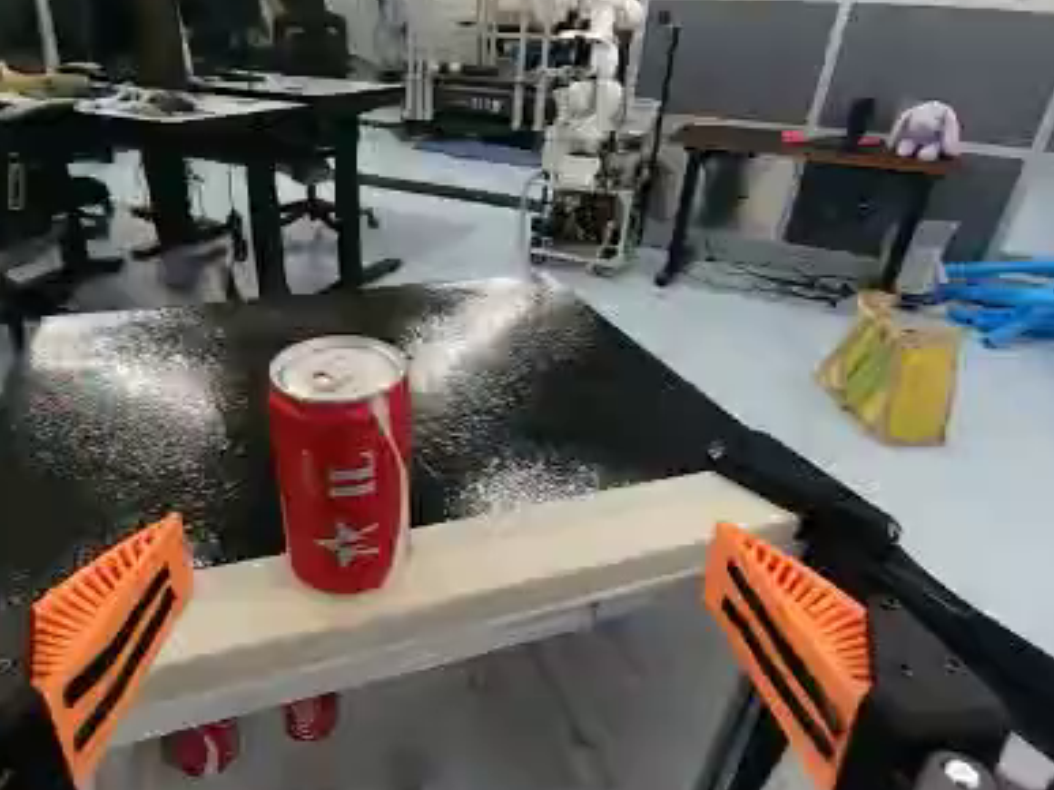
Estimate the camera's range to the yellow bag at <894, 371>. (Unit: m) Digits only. 1.886
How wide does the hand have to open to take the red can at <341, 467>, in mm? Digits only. 54
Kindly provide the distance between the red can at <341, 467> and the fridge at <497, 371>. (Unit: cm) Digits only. 24.8
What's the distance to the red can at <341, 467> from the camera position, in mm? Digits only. 253
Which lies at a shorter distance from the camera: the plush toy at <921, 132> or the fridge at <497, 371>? fridge
